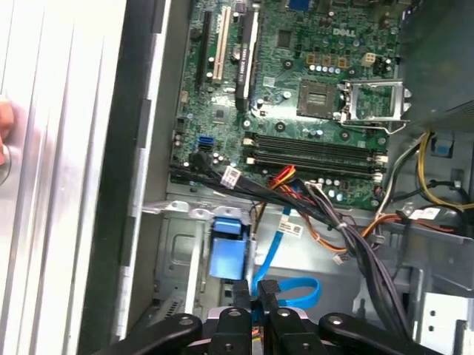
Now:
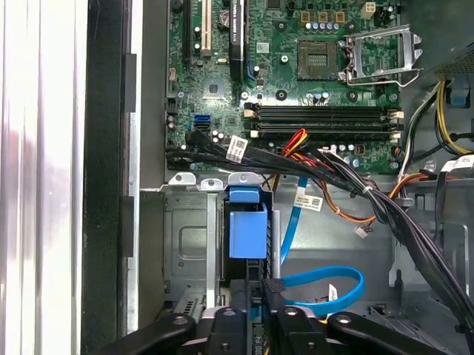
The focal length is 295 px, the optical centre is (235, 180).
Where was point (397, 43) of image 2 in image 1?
[391, 92]
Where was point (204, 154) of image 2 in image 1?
[203, 176]
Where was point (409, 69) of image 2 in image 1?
[398, 119]
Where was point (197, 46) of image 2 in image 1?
[209, 74]
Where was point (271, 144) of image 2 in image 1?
[265, 171]
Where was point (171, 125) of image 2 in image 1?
[177, 143]
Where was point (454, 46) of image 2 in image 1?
[435, 108]
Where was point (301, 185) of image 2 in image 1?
[285, 213]
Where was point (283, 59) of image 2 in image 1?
[285, 95]
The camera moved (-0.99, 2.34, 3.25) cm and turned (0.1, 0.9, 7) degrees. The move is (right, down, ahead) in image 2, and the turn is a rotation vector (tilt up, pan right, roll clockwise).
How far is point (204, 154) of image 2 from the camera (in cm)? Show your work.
Match in image 1: (203, 176)
Lens distortion: small
Without the rotation = (203, 176) rotated by (-0.1, -0.9, -7) degrees = (198, 181)
Disparity in y = 181 - 154 = 27 px
Pixels from centre = 181 - 180 = 1 px
Depth = (focal length · move down - pixels from centre · move ahead) / disparity = (295 · 2.34 - 1 · 3.25) / 27 = (690.3 - 3.25) / 27 = 687.05 / 27 = 25.4 cm
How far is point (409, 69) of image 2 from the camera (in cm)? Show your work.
Match in image 1: (398, 119)
Lens distortion: small
Without the rotation = (398, 119) rotated by (-0.1, -0.9, -7) degrees = (383, 101)
Disparity in y = 101 - 69 = 32 px
Pixels from centre = 101 - 180 = -79 px
Depth = (focal length · move down - pixels from centre · move ahead) / disparity = (295 · 2.34 - (-79) · 3.25) / 32 = (690.3 - (-256.75)) / 32 = 947.05 / 32 = 29.6 cm
